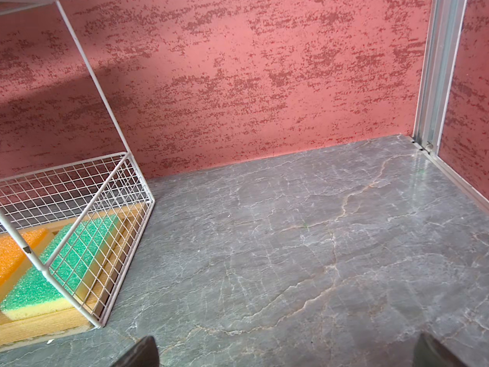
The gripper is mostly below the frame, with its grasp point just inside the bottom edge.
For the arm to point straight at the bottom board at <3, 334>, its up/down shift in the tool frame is 12.0 cm down.
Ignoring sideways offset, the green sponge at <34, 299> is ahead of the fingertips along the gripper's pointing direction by 11.8 cm.
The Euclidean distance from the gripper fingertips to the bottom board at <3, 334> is 29.8 cm.
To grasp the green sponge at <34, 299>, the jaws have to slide left.
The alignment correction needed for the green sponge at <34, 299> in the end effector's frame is 22.6 cm to the left and 9.5 cm down.
